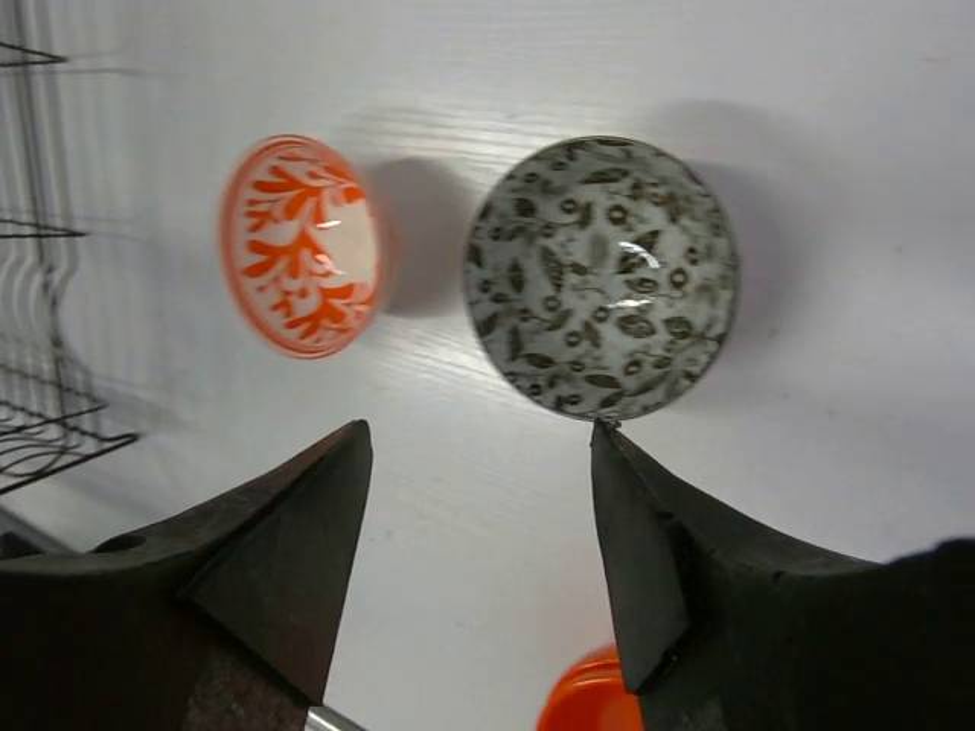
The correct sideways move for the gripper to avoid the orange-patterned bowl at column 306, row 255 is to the right.
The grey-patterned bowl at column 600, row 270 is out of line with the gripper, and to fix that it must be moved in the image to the left.
